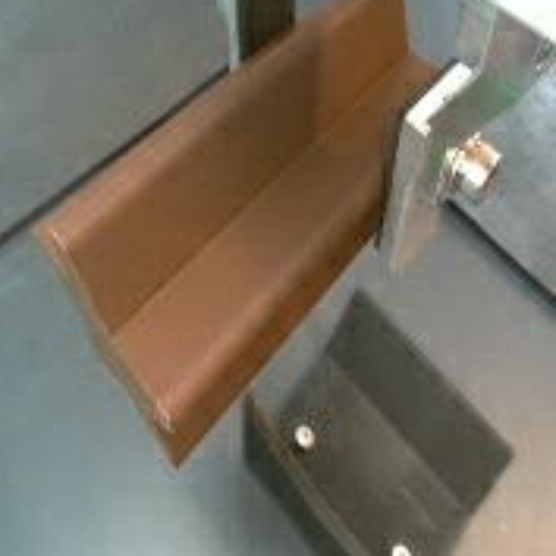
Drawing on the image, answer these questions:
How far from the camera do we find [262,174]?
0.431ft

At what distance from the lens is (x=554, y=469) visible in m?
0.317

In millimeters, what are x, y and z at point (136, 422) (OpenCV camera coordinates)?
(-89, 68, 316)

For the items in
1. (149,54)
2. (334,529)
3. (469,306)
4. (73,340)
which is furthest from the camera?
(149,54)

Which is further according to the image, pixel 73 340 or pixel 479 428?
pixel 73 340

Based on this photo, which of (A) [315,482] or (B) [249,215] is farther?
(A) [315,482]

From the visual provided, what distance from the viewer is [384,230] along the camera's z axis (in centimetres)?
13.7

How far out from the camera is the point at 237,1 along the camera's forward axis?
15.0 centimetres

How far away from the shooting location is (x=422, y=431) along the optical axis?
306 mm

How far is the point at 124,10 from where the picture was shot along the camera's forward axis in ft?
1.270

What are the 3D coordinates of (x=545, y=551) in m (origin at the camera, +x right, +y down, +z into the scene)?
(0.164, 0.126, 0.296)

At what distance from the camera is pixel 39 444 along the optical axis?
307 mm

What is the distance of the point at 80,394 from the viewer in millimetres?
321

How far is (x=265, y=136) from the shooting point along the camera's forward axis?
130 mm

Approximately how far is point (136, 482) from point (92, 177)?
0.187m

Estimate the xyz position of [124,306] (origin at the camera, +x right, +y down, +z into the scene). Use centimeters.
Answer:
(-3.6, 0.5, 11.7)

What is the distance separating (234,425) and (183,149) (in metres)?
0.222

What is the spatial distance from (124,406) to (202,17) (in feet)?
0.843

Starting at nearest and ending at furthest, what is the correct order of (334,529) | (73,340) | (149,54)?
(334,529)
(73,340)
(149,54)

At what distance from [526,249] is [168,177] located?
33.3 cm

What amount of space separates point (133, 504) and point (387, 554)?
151 millimetres

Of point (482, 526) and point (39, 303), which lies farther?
point (39, 303)

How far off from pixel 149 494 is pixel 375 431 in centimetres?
14.2
